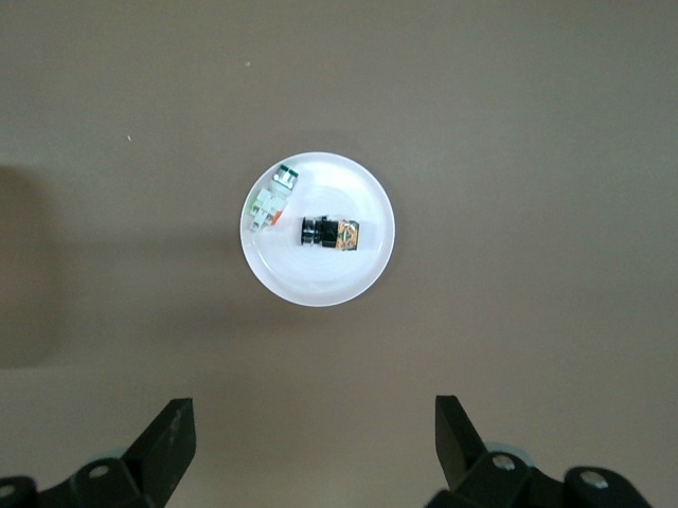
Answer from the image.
How far do the fingertips need to slide left or right to match up with the plate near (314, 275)? -> left: 2.0 cm
How far does the hand need to go straight ahead to be even with the plate? -> about 34.8 cm
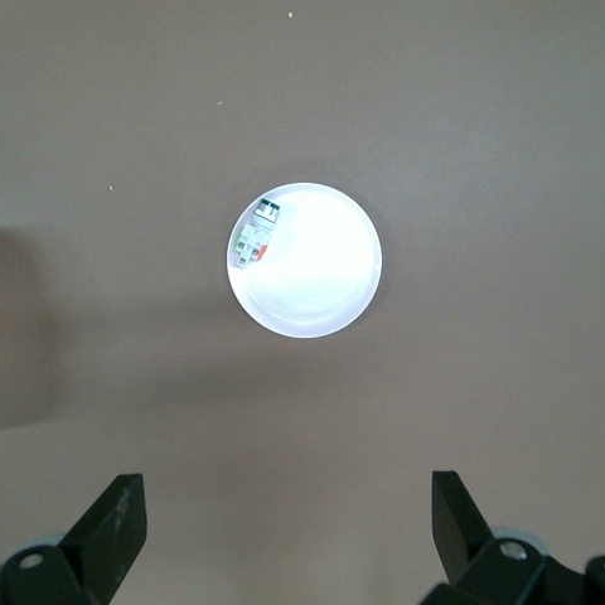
How far do the fingertips need to slide left or right to match up with the plate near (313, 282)? -> right: 0.6 cm
How far does the hand need to go straight ahead to be even with the plate? -> about 44.1 cm
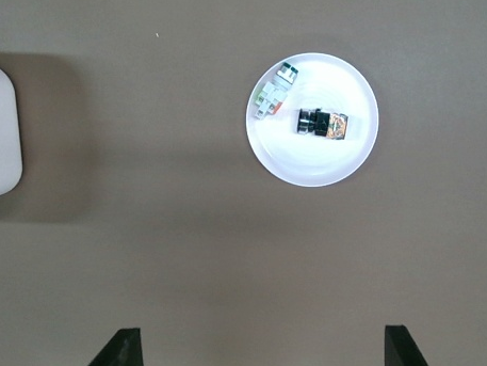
How far do the fingertips need to slide left or right to match up with the plate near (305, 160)? -> right: 3.7 cm
How far does the hand need to go straight ahead to be even with the plate? -> about 44.2 cm
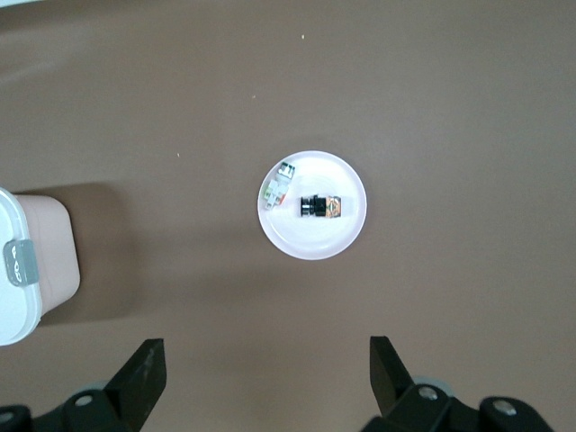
How far do the fingertips need to slide left or right to match up with the plate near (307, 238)? -> right: 4.5 cm
How far does the hand need to go straight ahead to be even with the plate? -> about 44.6 cm
